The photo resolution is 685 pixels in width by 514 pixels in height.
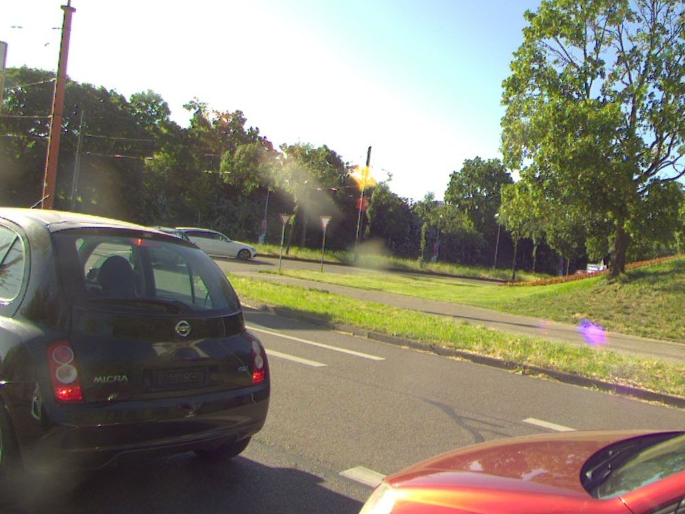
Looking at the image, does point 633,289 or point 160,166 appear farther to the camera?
point 160,166

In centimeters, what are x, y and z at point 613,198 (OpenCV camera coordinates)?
(902, -188, 2130)

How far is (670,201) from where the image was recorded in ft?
62.9

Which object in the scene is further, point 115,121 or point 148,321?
point 115,121

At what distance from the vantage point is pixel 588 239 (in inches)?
1699

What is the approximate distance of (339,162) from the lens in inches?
3075

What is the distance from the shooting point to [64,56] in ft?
104

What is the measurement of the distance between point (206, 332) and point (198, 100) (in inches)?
3082

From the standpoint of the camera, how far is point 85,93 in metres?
70.0

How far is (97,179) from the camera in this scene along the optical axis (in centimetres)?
6916

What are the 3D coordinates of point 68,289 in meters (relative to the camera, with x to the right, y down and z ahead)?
(-1.44, 0.17, 3.87)

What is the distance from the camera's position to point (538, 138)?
20512 mm

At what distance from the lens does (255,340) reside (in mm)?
4709

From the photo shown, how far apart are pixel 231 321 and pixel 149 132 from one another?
232 feet

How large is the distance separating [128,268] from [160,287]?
734 millimetres

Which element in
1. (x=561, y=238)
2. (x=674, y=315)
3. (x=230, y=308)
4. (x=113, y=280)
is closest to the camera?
(x=230, y=308)

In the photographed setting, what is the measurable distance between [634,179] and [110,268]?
64.7 ft

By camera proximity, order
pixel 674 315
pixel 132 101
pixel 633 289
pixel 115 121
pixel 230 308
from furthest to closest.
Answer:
pixel 132 101, pixel 115 121, pixel 633 289, pixel 674 315, pixel 230 308

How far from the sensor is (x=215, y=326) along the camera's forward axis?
420 cm

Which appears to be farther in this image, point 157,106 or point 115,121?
point 157,106

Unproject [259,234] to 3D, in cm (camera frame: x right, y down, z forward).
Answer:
(-885, -245, 7726)

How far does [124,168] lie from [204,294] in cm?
6685

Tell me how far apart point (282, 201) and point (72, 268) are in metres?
75.4
